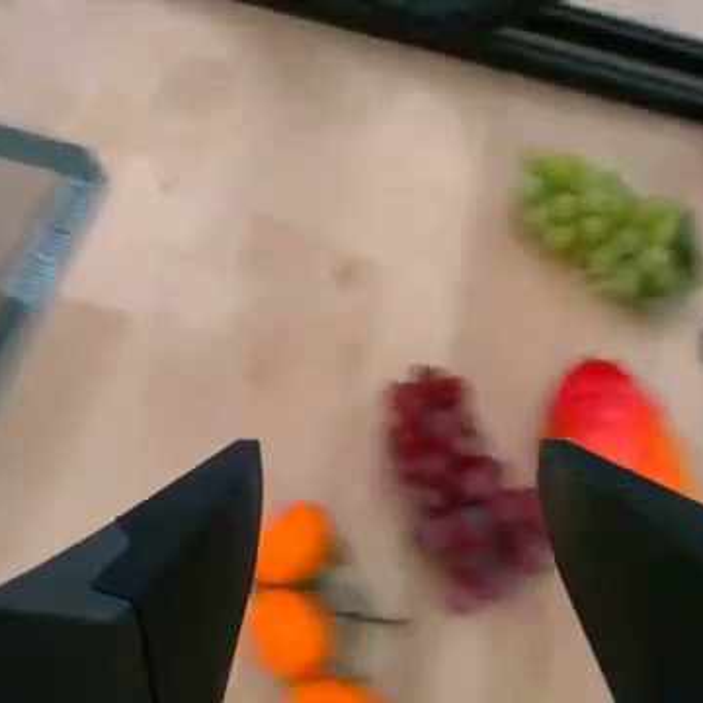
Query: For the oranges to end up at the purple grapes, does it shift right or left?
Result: Right.
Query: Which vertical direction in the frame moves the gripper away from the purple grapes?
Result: Up.
